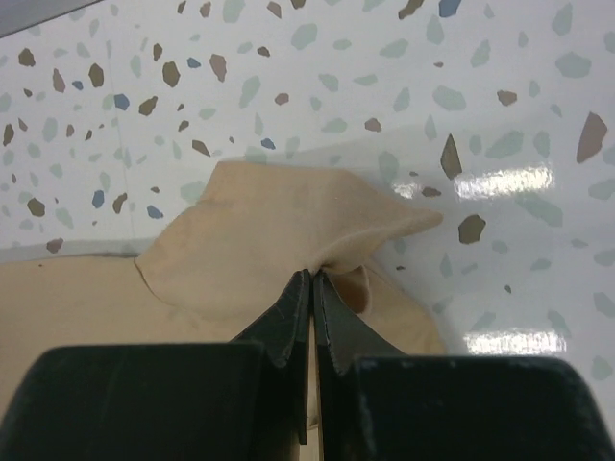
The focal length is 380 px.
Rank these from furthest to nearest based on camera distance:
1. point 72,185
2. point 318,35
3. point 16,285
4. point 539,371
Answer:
point 16,285, point 72,185, point 318,35, point 539,371

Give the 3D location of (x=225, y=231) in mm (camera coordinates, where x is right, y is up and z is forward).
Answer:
(-64, 3, 269)

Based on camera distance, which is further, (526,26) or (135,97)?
(135,97)

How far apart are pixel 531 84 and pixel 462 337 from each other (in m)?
0.156

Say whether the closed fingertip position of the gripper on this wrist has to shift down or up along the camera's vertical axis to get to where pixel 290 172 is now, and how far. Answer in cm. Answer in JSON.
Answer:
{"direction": "up", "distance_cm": 6.1}

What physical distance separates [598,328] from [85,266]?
374 millimetres

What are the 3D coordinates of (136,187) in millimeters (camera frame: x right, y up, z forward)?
(-141, 39, 298)

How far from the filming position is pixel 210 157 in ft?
0.908

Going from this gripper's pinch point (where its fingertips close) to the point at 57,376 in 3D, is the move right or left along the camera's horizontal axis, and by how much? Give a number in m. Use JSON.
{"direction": "left", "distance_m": 0.021}

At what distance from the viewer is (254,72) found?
261 millimetres

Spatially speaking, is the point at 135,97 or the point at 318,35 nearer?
the point at 318,35

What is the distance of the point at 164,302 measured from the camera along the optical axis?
0.301 meters

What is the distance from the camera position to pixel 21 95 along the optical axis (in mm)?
324

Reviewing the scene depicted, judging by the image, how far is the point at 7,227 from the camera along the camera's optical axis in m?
0.343

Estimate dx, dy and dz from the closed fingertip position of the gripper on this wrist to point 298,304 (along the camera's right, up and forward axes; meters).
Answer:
(-0.003, -0.001, -0.044)

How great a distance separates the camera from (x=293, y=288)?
0.403 ft

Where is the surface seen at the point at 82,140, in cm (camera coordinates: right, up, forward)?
(-19.3, 7.9, 31.0)

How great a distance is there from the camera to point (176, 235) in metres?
0.284

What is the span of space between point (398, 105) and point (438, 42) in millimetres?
43

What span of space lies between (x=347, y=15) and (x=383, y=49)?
0.033 metres

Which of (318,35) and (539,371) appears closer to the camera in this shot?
(539,371)

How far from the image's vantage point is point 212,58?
0.269 m

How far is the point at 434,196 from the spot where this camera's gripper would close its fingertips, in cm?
12.2

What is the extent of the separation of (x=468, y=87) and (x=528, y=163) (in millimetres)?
57

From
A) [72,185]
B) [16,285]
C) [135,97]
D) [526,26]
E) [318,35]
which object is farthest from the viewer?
[16,285]

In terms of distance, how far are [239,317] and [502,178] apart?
19.9 cm

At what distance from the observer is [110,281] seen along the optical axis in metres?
0.313
